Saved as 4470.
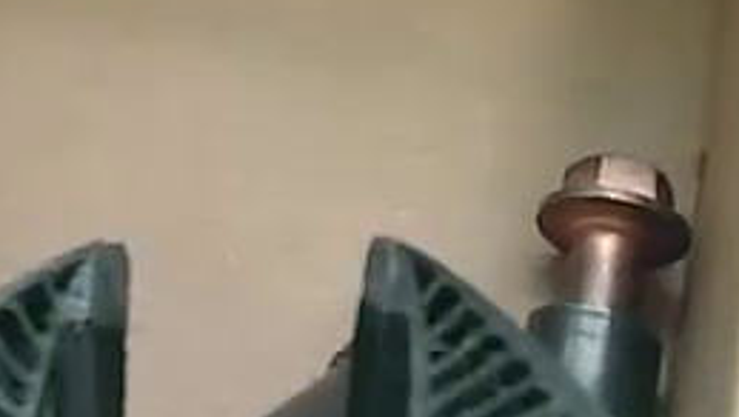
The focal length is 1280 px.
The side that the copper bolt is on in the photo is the right.
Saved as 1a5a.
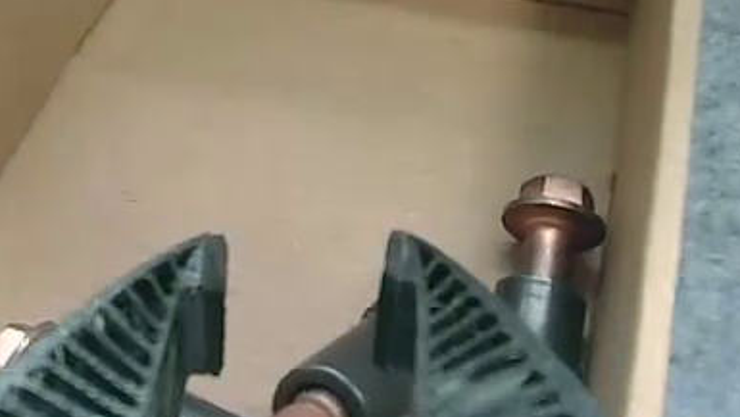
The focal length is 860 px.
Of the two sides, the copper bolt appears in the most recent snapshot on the right.
